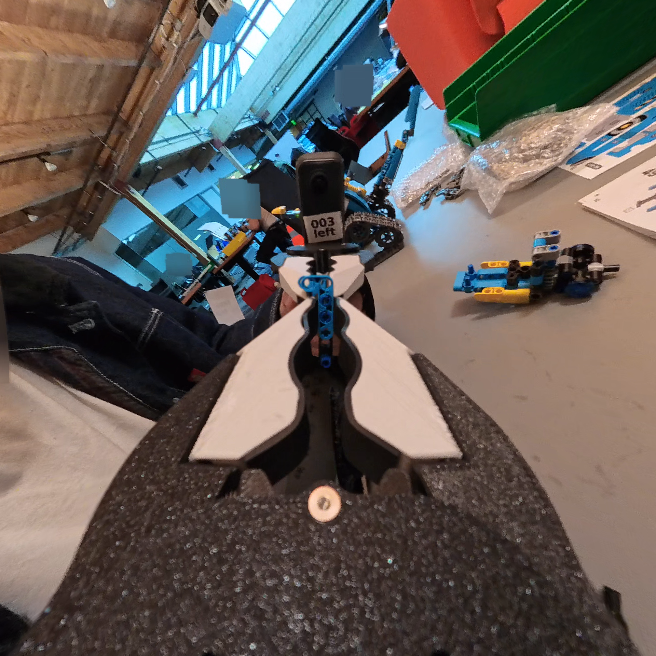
Depth comparison of point <100, 146> and point <539, 268>: the farther is point <100, 146>.
Depth comparison of point <201, 7> and point <643, 655>: the farther is point <201, 7>.
Depth comparison of point <420, 437> and point <315, 189>: the farther is point <315, 189>.
Looking through the camera, point <489, 251> is about 29.6 centimetres away.
The straight-line distance between point <643, 655> and point <489, 251> is 28.7 centimetres.
